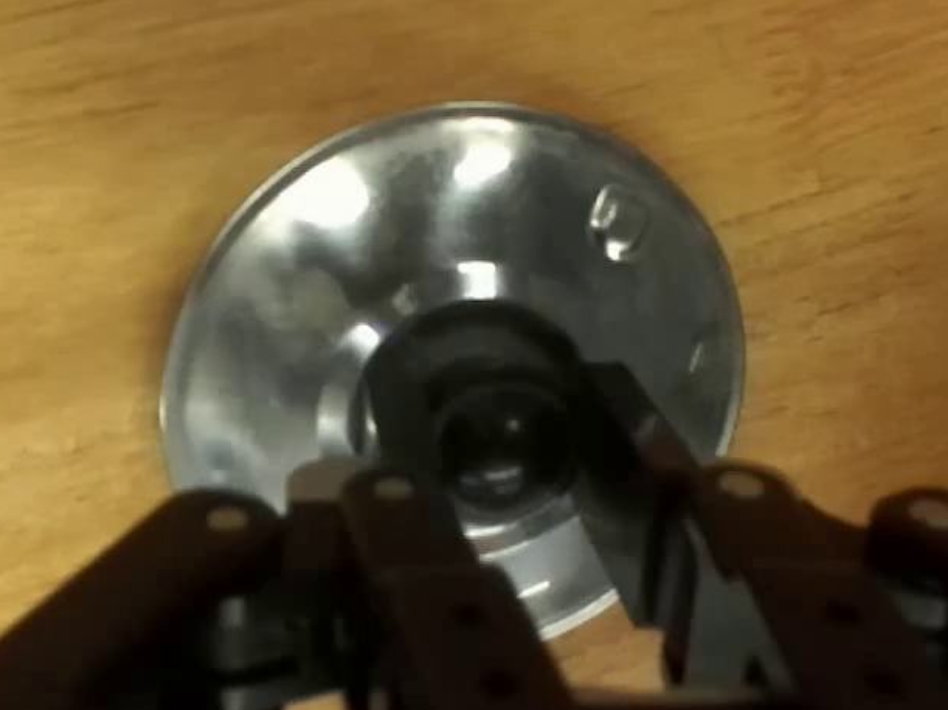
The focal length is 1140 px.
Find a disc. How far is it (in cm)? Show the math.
Location: (461, 202)
Edge pixels: (174, 328), (724, 262)
Size in the image = √((724 − 174)² + (328 − 262)²) = 554 px
Physical size ≈ 8.7 cm
Depth = focal length × physical size ÷ size in the image = 1140 × 8.7 ÷ 554 = 17.9 cm
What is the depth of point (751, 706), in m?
0.097
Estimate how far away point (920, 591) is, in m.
0.116
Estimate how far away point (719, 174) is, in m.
0.187
